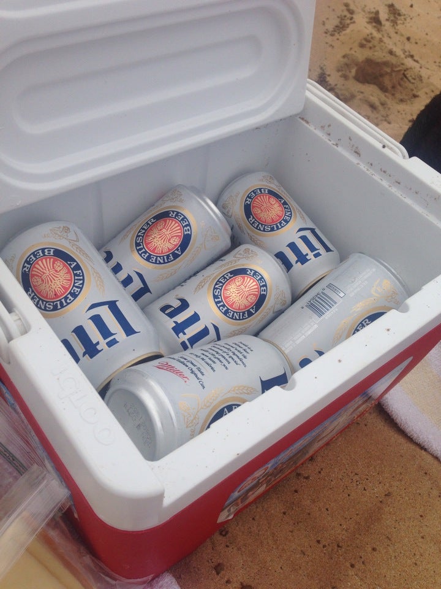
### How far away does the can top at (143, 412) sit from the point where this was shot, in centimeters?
49.0 centimeters

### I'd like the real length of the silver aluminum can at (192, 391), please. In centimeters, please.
11.2 centimeters

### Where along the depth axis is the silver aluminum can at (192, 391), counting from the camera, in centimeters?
50.0 centimeters

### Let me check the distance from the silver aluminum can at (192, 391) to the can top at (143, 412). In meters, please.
0.034 meters

